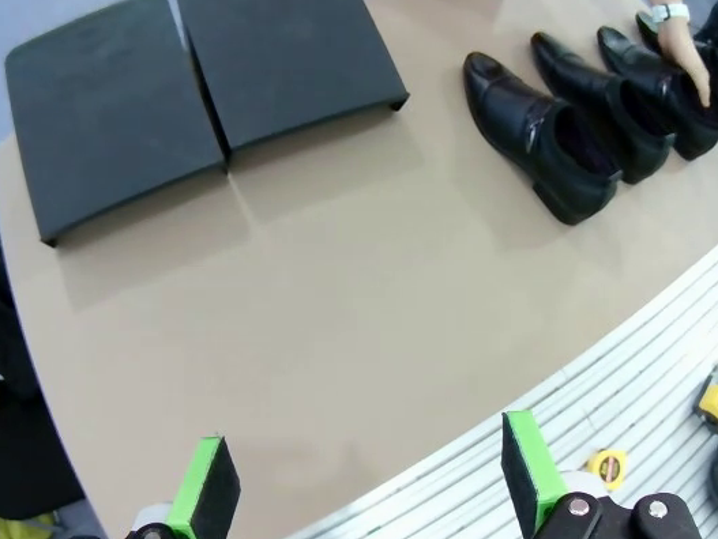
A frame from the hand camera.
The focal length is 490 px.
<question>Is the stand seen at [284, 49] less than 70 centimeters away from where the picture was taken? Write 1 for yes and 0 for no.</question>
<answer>1</answer>
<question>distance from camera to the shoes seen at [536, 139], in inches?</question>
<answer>21.3 inches</answer>
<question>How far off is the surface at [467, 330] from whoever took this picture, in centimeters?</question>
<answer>52.8 centimeters</answer>
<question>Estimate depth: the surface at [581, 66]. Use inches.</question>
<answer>24.2 inches</answer>
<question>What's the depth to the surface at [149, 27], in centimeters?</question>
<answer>48.3 centimeters</answer>
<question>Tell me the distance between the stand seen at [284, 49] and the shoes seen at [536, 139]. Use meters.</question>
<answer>0.306 meters</answer>
